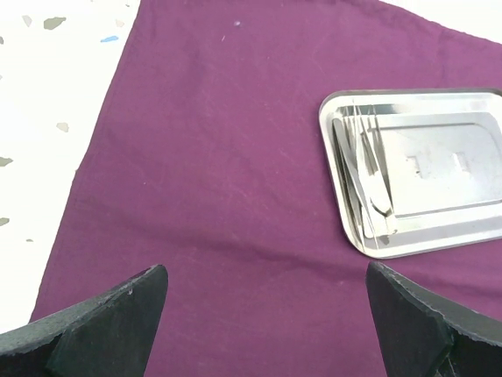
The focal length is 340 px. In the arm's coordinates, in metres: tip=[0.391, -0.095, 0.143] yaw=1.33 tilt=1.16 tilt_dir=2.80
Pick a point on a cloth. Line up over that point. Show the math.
Cloth: pixel (203, 180)
Going straight down, the gripper lands at: (238, 292)
Error right in the image: about -0.032 m
Error up in the image: about 0.089 m
Image right, in the arm's axes = (cos(yaw), sin(yaw)) = (cos(1.33), sin(1.33)) = (0.238, 0.971)
Image up, in the arm's axes = (-sin(yaw), cos(yaw)) = (-0.971, 0.238)
Move = error right * image right + error up * image up = -0.032 * (0.238, 0.971) + 0.089 * (-0.971, 0.238) = (-0.094, -0.010) m
Target = tip + move = (0.391, -0.095) + (-0.094, -0.010) = (0.297, -0.105) m
Length of the move = sqrt((-0.094)^2 + (-0.010)^2) = 0.095 m
Already lined up (within 0.02 m)? 0.095 >= 0.02, so no
